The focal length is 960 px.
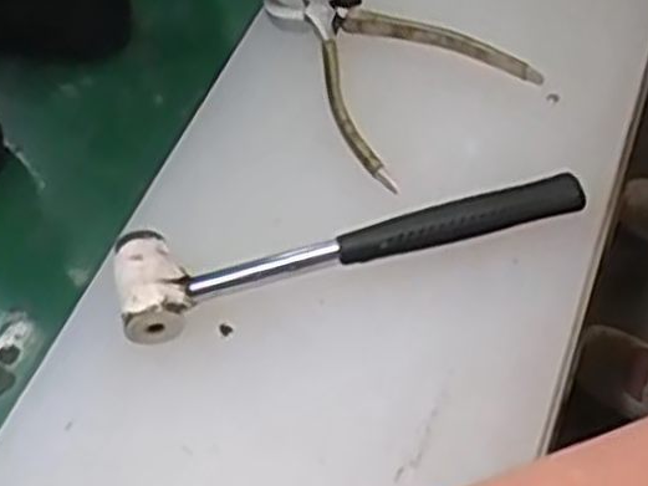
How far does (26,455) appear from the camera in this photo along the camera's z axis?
455 mm

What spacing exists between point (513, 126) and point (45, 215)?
1.043ft

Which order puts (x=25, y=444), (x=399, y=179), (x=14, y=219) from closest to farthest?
(x=25, y=444) < (x=399, y=179) < (x=14, y=219)

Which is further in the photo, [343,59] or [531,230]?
[343,59]

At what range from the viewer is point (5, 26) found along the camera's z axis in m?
0.659

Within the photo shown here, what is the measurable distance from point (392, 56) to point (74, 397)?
0.881ft

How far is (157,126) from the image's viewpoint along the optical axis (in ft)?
2.177

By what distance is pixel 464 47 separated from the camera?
0.562m

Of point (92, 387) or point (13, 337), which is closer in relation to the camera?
point (92, 387)

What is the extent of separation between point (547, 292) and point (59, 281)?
0.335 m

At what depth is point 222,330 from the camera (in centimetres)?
48.1

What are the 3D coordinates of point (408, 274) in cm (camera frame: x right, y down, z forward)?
(4.2, 1.6, 48.2)

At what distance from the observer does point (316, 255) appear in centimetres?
48.2

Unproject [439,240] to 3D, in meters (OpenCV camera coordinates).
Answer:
(0.058, -0.001, 0.483)

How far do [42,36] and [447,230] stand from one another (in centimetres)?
33.4

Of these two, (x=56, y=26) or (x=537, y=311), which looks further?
(x=56, y=26)

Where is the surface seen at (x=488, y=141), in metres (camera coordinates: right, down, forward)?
(0.091, -0.057, 0.535)

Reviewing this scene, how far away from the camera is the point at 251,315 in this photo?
18.96 inches

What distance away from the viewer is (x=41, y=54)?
666 mm

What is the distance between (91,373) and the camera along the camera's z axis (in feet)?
1.535

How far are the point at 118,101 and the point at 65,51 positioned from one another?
49 millimetres

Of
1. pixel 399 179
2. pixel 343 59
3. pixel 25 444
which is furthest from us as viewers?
pixel 343 59
